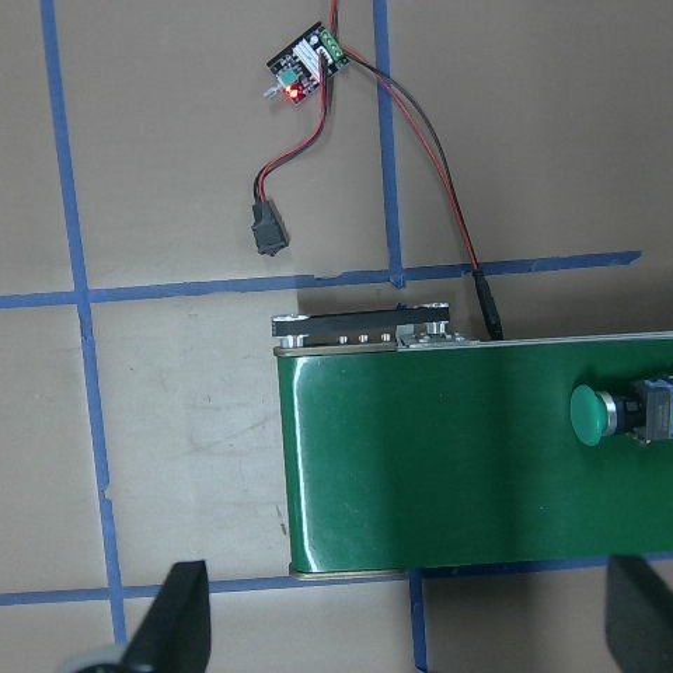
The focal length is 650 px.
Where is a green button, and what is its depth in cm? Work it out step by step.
Location: (589, 414)
Edge pixels: (579, 385), (597, 441)
Size in the image = √((597 − 579)² + (441 − 385)²) = 59 px
True size ≈ 3.7 cm
Depth = focal length × true size / size in the image = 650 × 3.7 / 59 = 40.8 cm
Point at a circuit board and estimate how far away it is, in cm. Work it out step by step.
Location: (293, 66)
Edge pixels: (279, 86), (335, 40)
Size in the image = √((335 − 279)² + (86 − 40)²) = 72 px
True size ≈ 5.2 cm
Depth = focal length × true size / size in the image = 650 × 5.2 / 72 = 46.9 cm
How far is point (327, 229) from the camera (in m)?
0.489
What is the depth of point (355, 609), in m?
0.525
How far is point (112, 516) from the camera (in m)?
0.515
